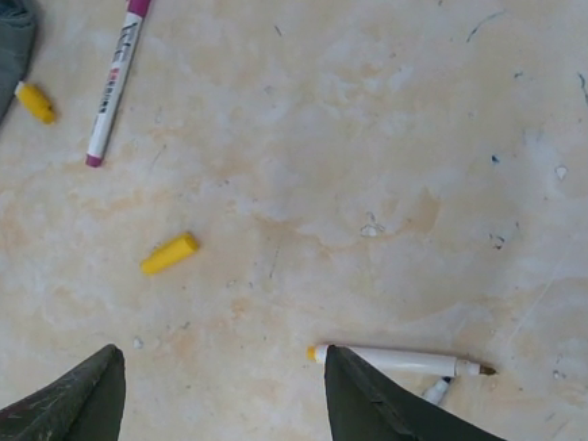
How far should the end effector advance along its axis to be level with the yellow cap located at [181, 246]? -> 0.134 metres
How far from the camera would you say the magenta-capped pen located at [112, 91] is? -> 0.339 metres
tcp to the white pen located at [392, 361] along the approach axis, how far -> 0.049 metres
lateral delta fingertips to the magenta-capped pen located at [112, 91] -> 0.077 metres to the left
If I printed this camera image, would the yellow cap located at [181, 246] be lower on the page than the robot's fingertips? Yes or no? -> No
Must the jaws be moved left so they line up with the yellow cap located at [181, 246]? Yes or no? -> Yes
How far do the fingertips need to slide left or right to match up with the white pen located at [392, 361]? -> 0.075 metres to the right
